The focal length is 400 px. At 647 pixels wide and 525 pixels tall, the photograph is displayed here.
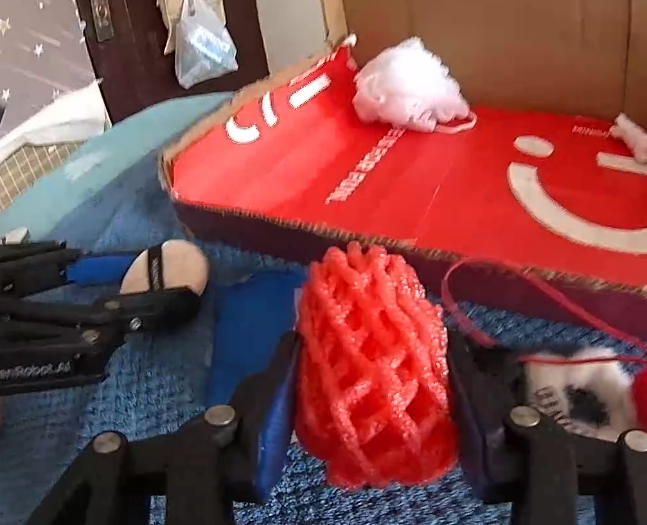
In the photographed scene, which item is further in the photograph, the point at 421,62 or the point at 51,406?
the point at 421,62

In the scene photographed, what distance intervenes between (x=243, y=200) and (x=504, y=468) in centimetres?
22.5

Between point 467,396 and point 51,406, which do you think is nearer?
point 467,396

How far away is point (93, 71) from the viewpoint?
865 mm

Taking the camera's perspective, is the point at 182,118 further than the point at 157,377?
Yes

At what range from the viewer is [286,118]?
30.9 cm

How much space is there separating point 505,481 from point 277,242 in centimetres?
16.5

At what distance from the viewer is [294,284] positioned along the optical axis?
199 millimetres

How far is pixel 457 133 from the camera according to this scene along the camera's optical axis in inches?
11.87

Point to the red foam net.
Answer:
(374,372)

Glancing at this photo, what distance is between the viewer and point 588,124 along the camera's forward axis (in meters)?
0.284

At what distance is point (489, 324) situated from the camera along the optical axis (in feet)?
0.537

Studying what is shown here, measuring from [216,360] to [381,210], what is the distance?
0.131 m

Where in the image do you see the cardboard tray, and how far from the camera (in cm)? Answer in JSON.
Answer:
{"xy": [563, 16], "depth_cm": 24.2}

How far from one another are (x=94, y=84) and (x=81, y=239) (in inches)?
33.66

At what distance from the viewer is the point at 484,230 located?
0.677ft

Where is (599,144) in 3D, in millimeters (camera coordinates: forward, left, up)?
(260, -229, 98)

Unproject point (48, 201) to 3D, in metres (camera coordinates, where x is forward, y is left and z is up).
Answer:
(0.402, 0.348, 0.069)

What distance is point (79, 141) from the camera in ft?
2.897
